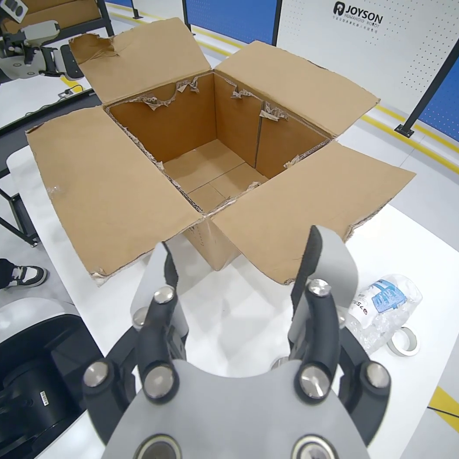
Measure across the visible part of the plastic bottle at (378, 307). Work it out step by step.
Real span ≈ 6.9 cm
Edges: (365, 288), (395, 331)
Span in the image = √((395 - 365)² + (331 - 288)²) = 52 px
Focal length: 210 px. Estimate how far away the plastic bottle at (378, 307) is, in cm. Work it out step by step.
Distance from the camera = focal length × real span / span in the image = 210 × 6.9 / 52 = 27.9 cm
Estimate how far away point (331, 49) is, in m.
1.783
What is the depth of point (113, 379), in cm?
6.7
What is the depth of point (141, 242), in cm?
20.8
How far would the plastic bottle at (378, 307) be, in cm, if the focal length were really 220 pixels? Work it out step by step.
Distance from the camera = focal length × real span / span in the image = 220 × 6.9 / 52 = 29.2 cm
